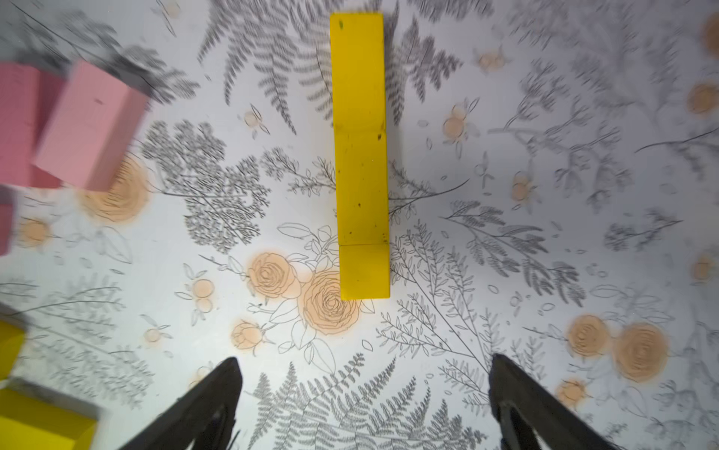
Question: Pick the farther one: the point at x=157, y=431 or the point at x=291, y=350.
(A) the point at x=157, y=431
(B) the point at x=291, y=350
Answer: (B) the point at x=291, y=350

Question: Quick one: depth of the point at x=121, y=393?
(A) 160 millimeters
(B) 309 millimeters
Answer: (A) 160 millimeters

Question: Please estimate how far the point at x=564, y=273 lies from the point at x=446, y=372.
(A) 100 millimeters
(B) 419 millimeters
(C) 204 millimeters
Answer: (A) 100 millimeters

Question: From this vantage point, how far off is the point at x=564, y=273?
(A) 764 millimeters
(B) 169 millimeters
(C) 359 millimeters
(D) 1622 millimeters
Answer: (B) 169 millimeters

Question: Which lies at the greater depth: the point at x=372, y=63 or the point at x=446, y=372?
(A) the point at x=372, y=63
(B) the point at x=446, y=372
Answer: (B) the point at x=446, y=372

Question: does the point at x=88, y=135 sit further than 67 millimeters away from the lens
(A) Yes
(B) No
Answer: (A) Yes

